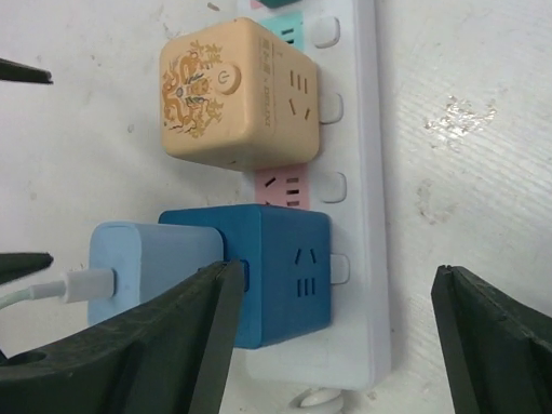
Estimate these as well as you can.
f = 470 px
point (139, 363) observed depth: 0.083 meters
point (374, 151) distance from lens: 0.244 meters
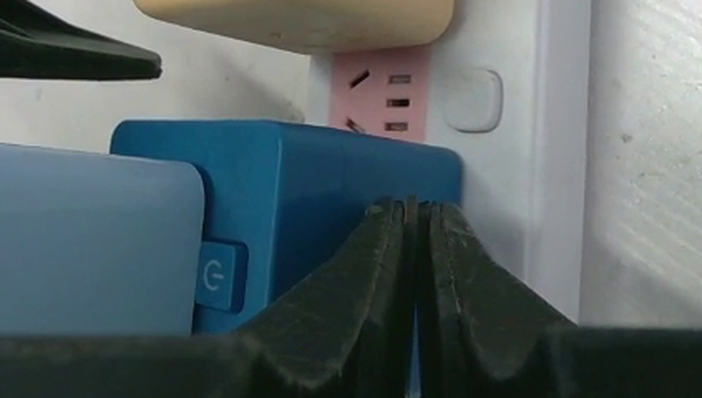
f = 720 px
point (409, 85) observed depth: 0.189 meters
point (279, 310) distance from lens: 0.091 meters
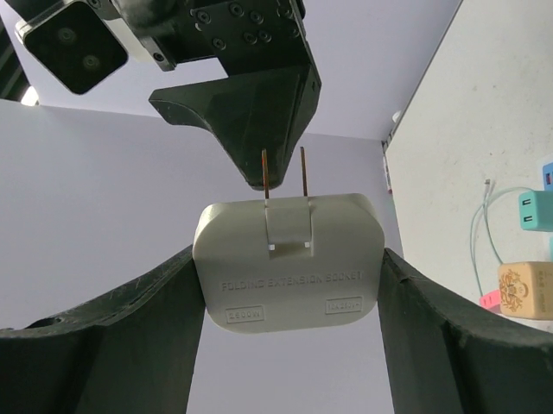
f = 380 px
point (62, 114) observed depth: 1.006 meters
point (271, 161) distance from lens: 0.151 meters
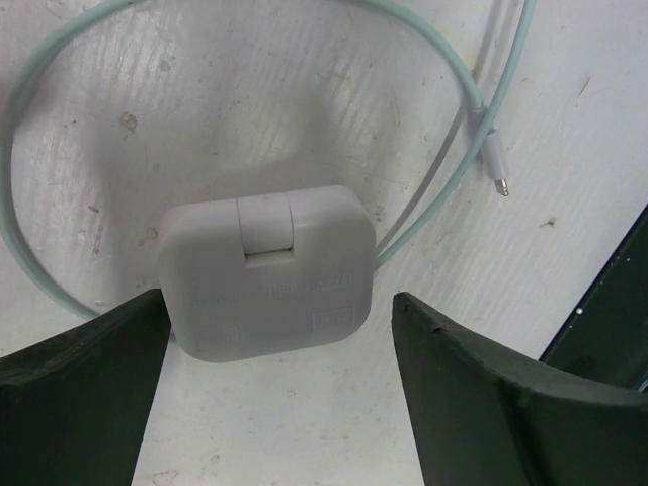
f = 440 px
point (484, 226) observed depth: 0.170 meters
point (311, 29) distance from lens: 0.128 meters
